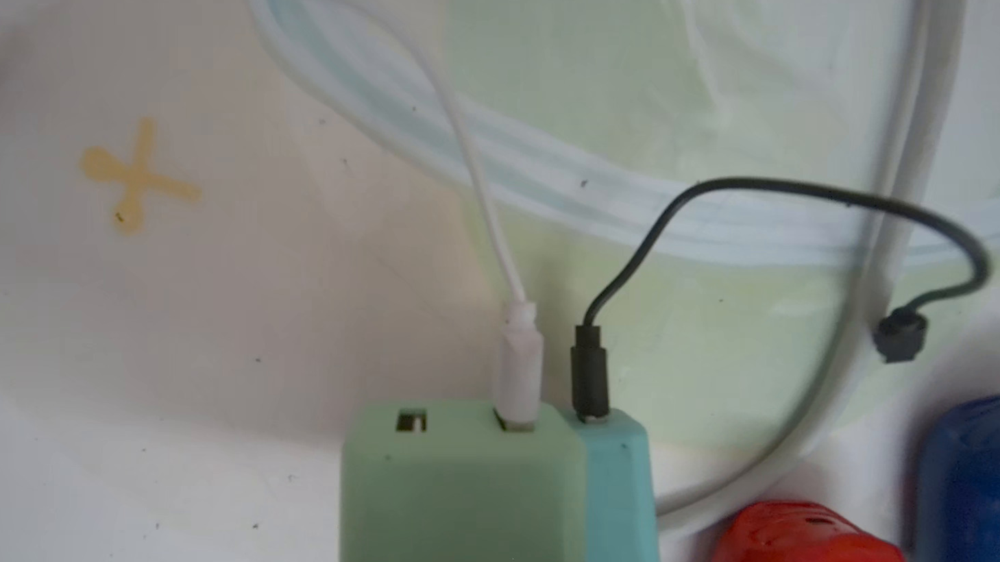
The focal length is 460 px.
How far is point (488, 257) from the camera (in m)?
0.12
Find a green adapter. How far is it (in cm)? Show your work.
Position in the image: (487, 473)
Edges: (339, 558), (583, 560)
Apparent size = sqrt((583 - 339)^2 + (560 - 558)^2) = 244 px
Real size: about 4.0 cm
Depth = focal length * real size / apparent size = 460 * 4.0 / 244 = 7.5 cm
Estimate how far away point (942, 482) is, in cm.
14.4
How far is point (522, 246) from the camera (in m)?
0.12
